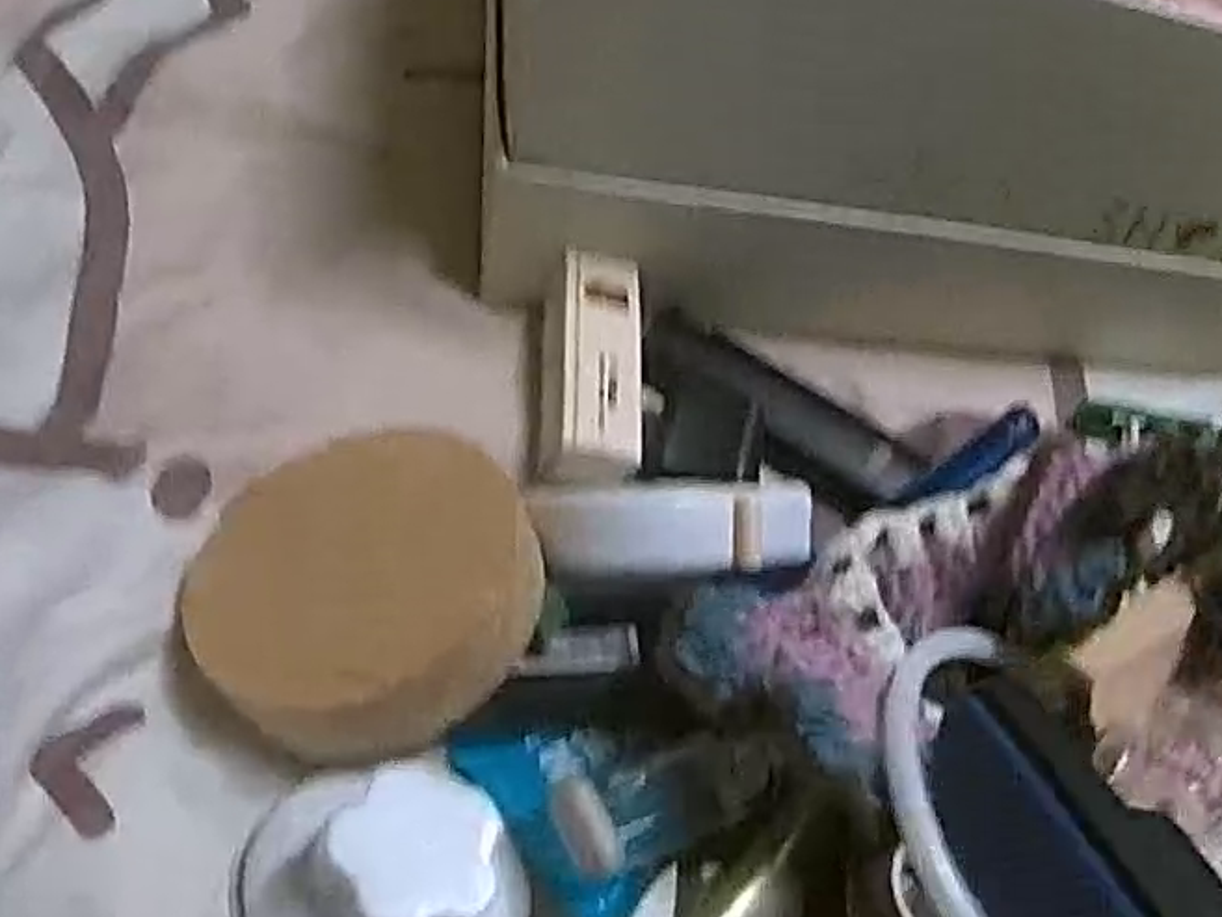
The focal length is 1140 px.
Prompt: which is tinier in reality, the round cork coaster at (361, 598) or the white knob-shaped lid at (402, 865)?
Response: The white knob-shaped lid

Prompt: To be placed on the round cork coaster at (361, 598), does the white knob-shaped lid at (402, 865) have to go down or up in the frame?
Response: Up

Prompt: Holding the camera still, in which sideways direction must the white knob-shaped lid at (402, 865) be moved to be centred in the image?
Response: Right

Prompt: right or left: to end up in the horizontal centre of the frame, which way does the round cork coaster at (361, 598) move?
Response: Right

